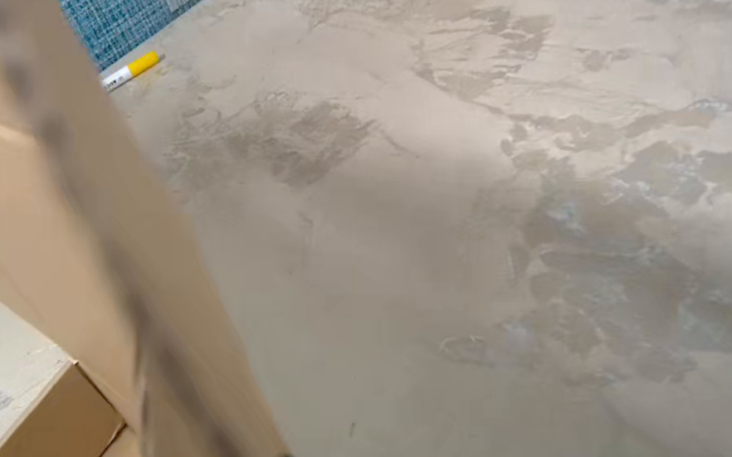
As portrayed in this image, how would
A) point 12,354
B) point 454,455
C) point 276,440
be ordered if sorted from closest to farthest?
point 276,440, point 454,455, point 12,354

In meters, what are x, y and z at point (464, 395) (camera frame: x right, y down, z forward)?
(0.039, 0.067, 0.270)

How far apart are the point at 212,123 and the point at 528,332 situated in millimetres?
323

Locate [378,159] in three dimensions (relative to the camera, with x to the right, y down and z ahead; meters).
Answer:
(0.005, -0.045, 0.394)

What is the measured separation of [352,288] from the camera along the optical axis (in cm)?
32.4

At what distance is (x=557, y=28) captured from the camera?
44.5cm

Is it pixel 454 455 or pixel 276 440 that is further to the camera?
pixel 454 455

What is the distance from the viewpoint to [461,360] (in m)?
0.280

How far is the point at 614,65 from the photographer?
0.399 m

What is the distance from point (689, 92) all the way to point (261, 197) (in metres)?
0.262

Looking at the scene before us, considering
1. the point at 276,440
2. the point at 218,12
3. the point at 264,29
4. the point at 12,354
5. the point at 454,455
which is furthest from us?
the point at 218,12

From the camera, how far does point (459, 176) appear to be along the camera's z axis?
1.190ft

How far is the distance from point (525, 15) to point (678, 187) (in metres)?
0.203

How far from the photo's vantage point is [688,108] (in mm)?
356

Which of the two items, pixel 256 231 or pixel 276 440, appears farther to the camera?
pixel 256 231

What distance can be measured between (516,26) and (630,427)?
0.305 meters

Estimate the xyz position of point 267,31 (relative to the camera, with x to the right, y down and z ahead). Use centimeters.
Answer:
(-10.9, -20.1, 59.0)

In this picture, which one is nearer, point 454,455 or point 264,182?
point 454,455

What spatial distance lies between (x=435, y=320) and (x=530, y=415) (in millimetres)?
59

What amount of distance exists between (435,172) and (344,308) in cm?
10.8

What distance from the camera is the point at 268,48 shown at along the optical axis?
561 millimetres

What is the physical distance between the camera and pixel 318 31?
0.557m

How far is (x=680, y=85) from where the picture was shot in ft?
1.218
